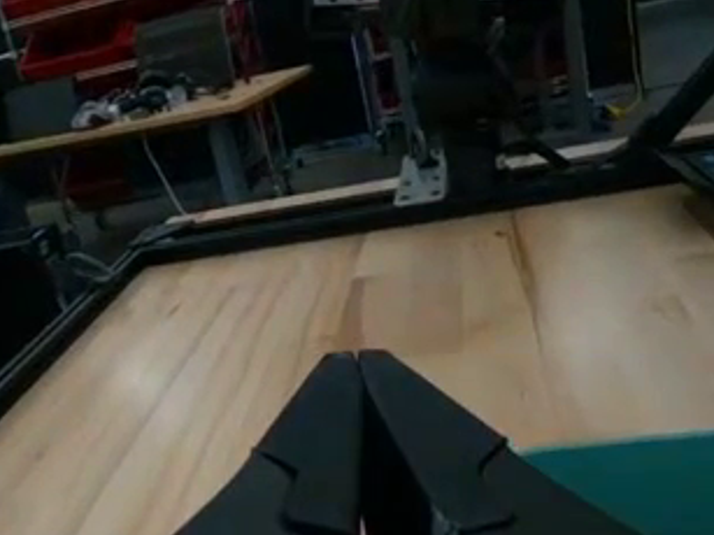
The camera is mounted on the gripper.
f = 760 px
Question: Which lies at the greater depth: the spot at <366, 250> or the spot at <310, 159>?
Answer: the spot at <310, 159>

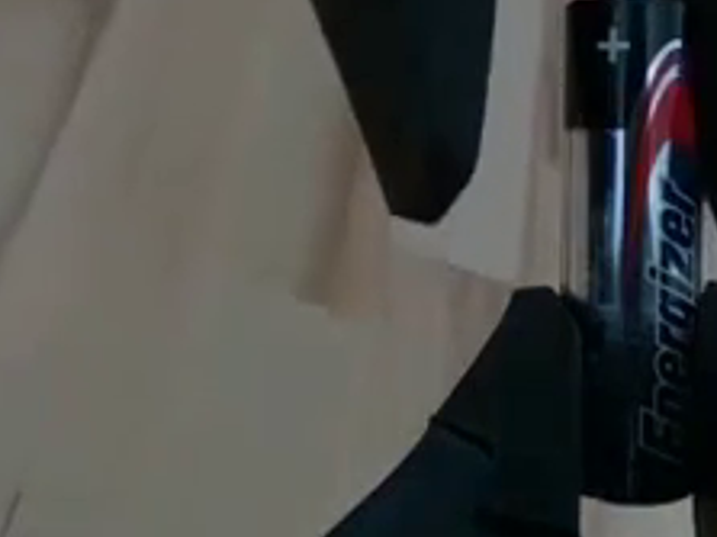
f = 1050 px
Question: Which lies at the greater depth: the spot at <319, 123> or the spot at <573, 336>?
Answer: the spot at <319, 123>

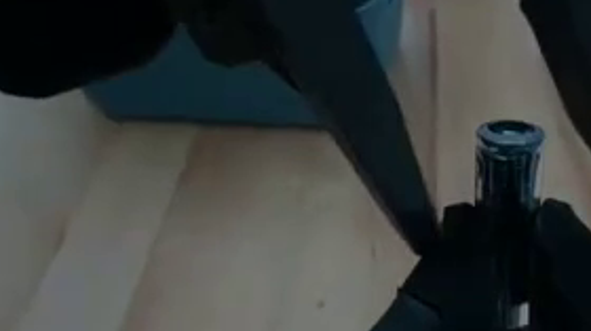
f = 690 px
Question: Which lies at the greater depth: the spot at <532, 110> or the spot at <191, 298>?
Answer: the spot at <532, 110>

